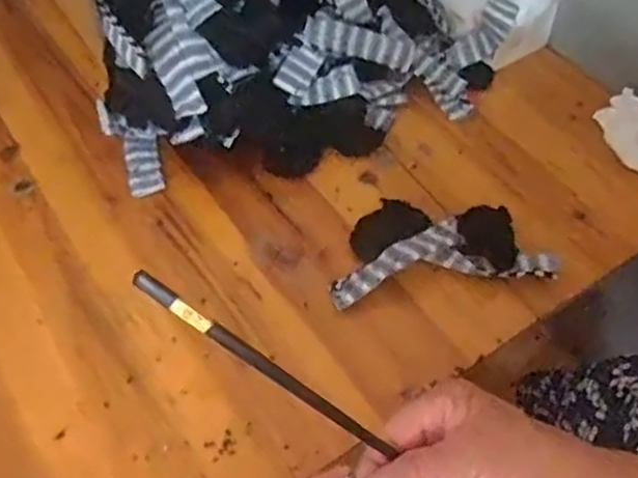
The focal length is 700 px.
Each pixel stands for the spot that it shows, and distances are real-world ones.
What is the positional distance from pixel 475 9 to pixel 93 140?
435 millimetres

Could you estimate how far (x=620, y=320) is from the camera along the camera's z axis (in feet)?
2.90

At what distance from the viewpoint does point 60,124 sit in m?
0.75

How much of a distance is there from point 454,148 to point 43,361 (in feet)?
1.46

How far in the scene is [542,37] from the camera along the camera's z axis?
805 mm

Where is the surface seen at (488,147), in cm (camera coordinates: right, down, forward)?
(17.8, -9.6, 72.8)

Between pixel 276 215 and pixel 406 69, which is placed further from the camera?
pixel 406 69

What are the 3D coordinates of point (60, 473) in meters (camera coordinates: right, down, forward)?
(-0.198, 0.179, 0.535)

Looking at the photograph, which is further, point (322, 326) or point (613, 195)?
point (613, 195)

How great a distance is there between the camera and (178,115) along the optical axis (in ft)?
2.14

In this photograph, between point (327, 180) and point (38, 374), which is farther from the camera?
point (327, 180)

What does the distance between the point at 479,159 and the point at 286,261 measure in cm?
23.5

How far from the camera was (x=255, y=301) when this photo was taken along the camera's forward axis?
622 millimetres

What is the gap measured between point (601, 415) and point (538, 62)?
41.3 centimetres

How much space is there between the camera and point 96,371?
58.4cm

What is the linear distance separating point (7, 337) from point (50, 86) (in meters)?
0.32

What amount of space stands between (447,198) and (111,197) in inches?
13.01

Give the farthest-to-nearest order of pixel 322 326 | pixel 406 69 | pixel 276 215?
pixel 406 69, pixel 276 215, pixel 322 326

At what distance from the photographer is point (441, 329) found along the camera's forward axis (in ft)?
1.98

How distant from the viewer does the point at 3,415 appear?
0.56 meters

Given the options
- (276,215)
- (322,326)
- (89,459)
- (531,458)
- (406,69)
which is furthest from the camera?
(406,69)

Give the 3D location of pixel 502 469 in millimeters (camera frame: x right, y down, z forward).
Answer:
(87, 109, 328)

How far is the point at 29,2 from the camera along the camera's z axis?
2.822 ft
